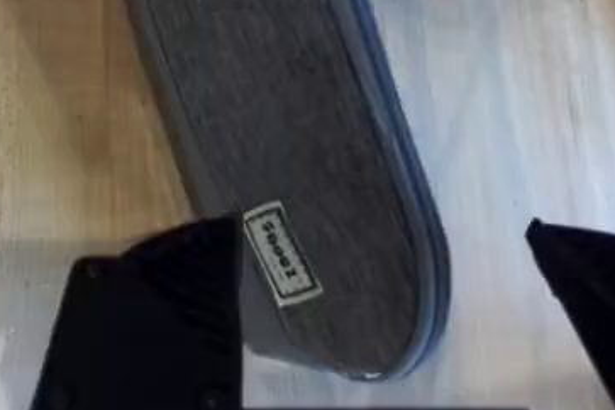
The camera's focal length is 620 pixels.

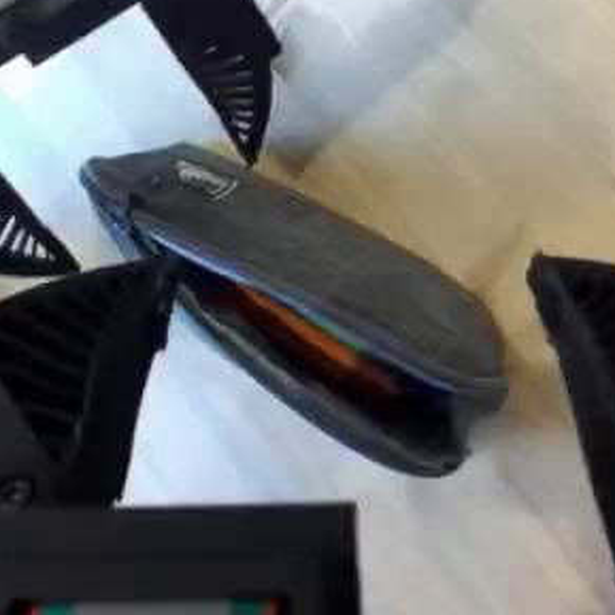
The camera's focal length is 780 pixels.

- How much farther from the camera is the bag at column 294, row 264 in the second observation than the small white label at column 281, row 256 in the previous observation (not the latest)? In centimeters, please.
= 12.8
